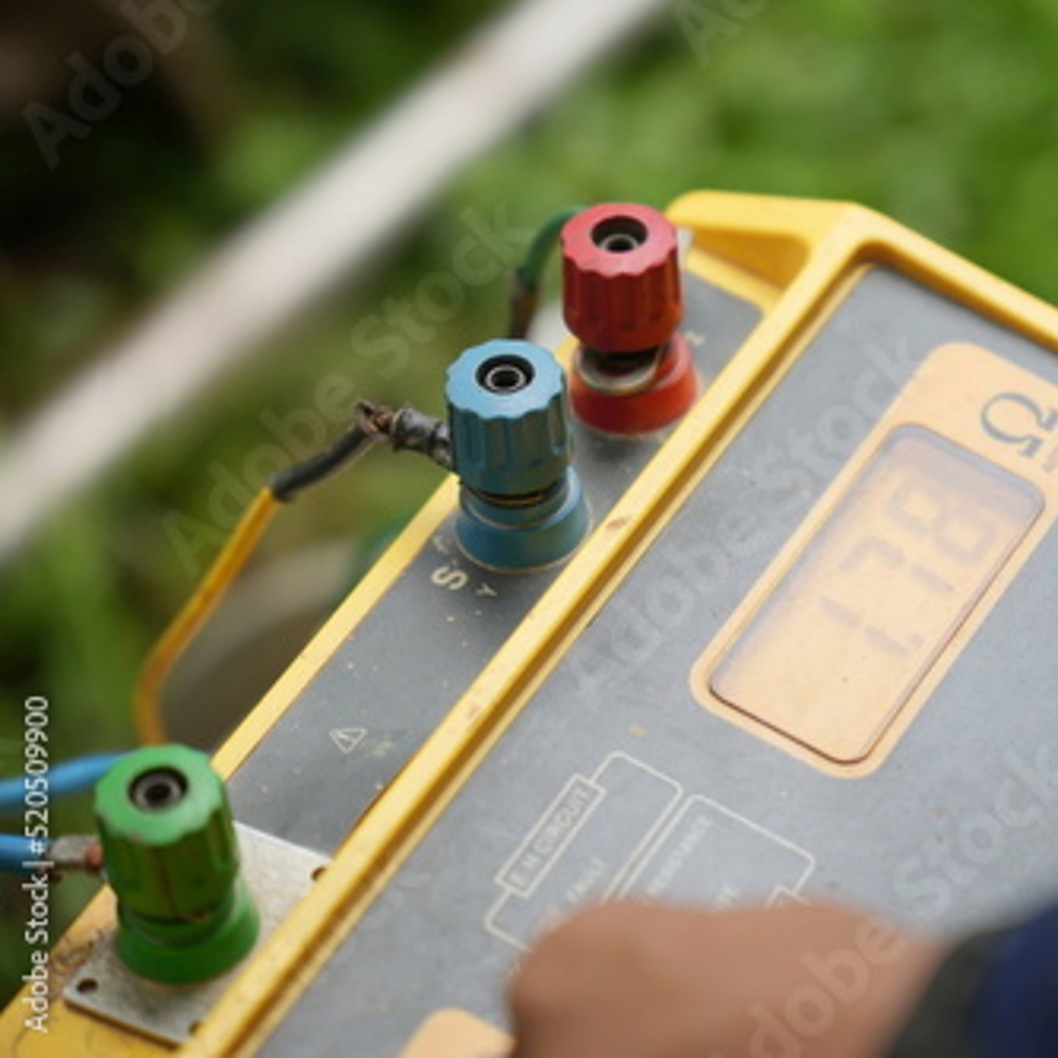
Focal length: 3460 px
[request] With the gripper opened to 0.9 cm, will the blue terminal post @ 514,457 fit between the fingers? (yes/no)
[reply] no
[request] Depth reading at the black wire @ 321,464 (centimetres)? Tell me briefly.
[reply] I'd estimate 68.2 cm.
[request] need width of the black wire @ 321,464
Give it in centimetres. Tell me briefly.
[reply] 0.5 cm, roughly.
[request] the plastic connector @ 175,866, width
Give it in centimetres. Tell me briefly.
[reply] That'd be about 2.3 cm.
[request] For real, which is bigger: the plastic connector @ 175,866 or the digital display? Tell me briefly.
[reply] Probably the digital display.
